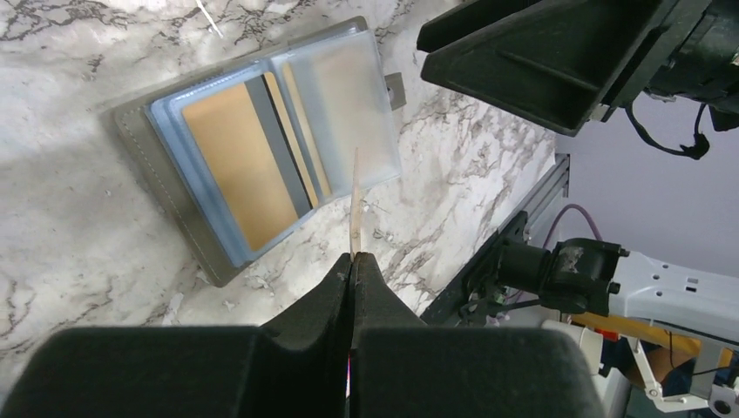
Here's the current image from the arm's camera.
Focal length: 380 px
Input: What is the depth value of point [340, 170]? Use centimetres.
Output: 25.2 cm
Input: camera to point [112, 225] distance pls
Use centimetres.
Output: 16.8 cm
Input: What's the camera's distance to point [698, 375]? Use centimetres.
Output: 74.5 cm
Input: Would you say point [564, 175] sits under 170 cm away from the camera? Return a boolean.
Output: true
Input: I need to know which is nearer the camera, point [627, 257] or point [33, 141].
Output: point [33, 141]
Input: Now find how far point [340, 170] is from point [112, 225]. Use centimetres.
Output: 13.1 cm
